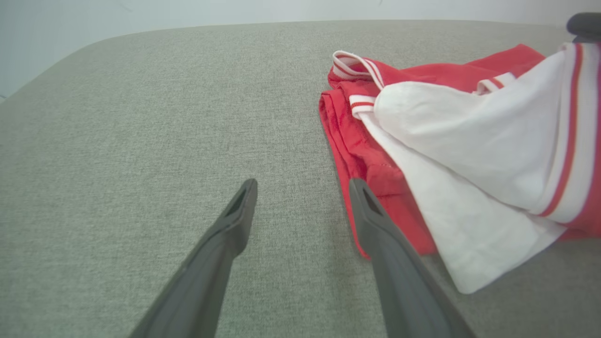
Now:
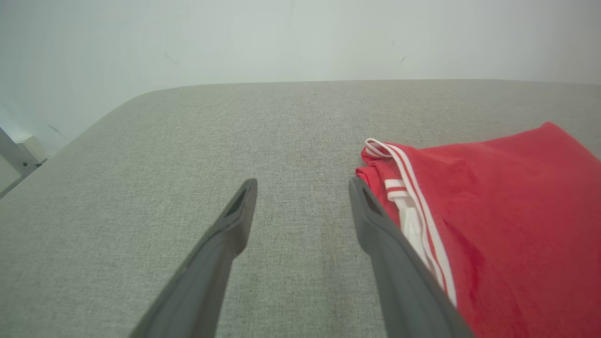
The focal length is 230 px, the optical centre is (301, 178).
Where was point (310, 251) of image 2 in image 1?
[269, 178]
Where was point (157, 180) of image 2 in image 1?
[100, 120]
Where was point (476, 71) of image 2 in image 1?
[456, 16]
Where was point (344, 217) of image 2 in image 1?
[307, 143]
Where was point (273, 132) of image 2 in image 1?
[232, 66]
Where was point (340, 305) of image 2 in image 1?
[300, 227]
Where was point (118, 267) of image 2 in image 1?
[55, 208]
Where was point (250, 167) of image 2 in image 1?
[205, 100]
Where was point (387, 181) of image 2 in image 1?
[352, 97]
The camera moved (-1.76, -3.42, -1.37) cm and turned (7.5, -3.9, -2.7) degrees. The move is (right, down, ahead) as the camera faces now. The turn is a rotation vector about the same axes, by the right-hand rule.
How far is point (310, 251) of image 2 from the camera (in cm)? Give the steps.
In image 1: (269, 178)
Lens distortion: small
Corrected for the turn = (269, 178) rotated by (-7.5, 3.9, 2.7) degrees = (284, 207)
Disparity in y = 207 - 251 = -44 px
Pixels from centre = 207 - 178 = 29 px
Depth = (focal length * move down - pixels from centre * move ahead) / disparity = (230 * (-3.42) - 29 * (-1.37)) / (-44) = (-786.6 - (-39.73)) / (-44) = -746.87 / (-44) = 17.0 cm
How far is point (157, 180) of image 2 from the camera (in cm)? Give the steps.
In image 1: (100, 120)
Lens distortion: too large to triangulate
Depth ~ 22.0 cm
